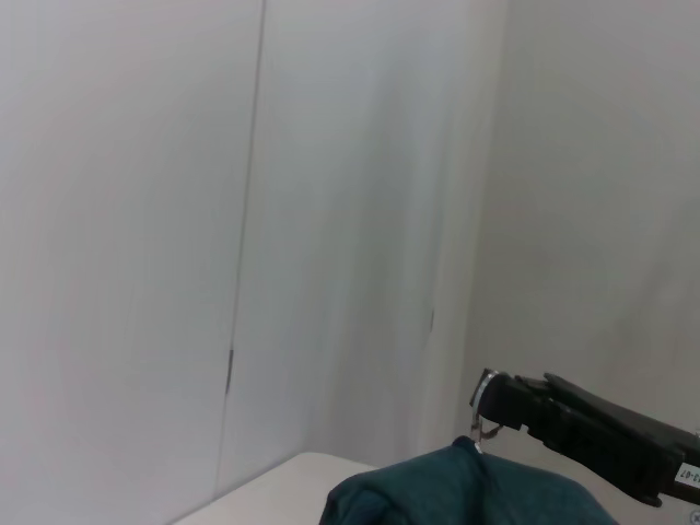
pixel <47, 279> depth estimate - 426 mm.
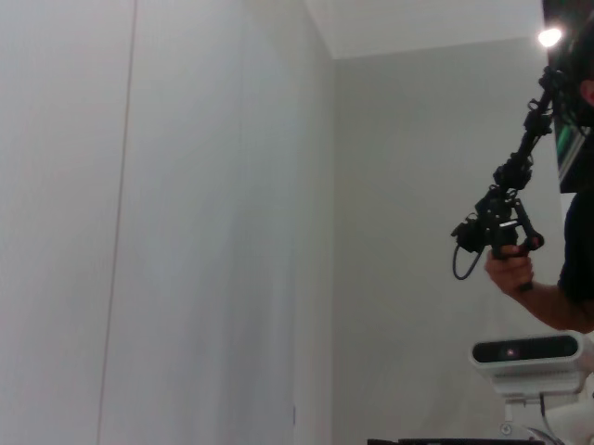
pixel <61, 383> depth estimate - 603 mm.
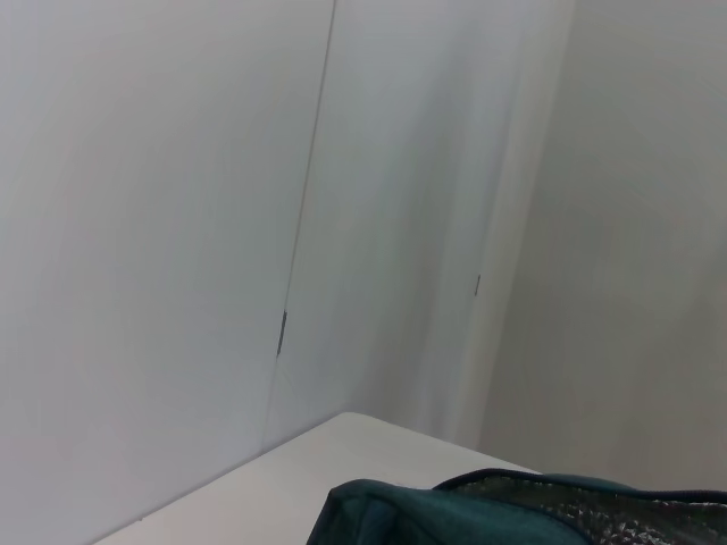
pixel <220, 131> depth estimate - 519 mm.
